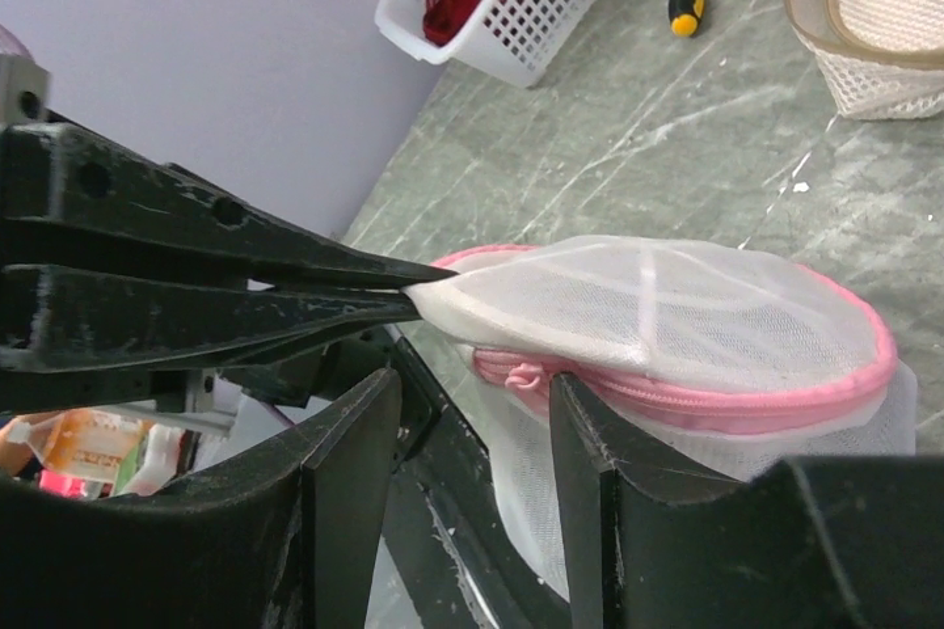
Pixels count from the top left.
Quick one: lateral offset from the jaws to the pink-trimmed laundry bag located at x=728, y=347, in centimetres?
6.9cm right
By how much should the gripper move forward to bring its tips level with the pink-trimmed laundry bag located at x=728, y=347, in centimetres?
~1.1cm
